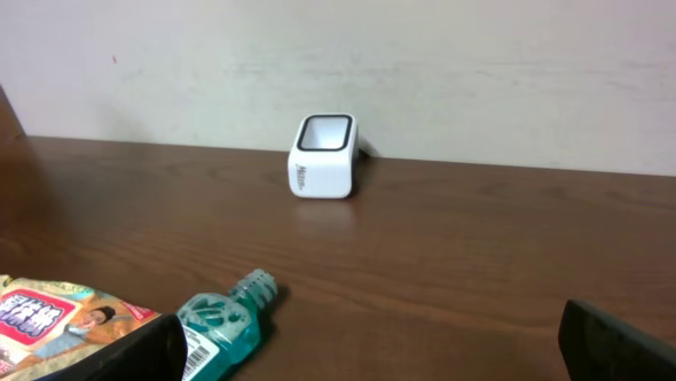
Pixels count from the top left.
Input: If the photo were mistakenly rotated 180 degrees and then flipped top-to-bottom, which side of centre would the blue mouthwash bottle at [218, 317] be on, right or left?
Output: right
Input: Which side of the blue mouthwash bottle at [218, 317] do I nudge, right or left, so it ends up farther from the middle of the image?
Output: right
